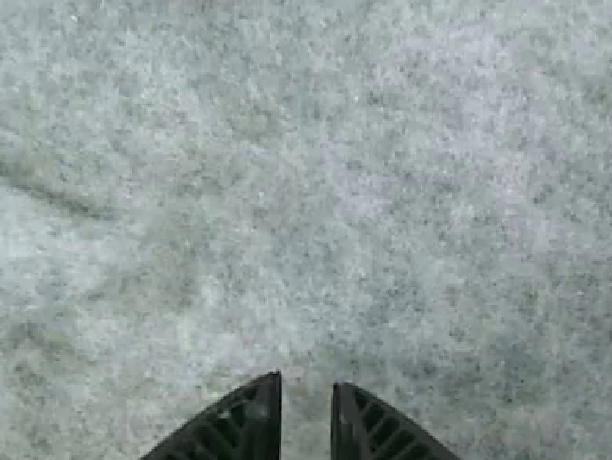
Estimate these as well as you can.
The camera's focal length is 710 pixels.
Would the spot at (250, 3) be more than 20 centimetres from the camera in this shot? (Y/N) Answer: N
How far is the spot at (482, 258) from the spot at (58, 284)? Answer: about 8.5 centimetres
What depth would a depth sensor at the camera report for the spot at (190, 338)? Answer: about 14.1 centimetres
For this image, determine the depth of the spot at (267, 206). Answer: about 14.6 centimetres
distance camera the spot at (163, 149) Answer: about 14.9 centimetres
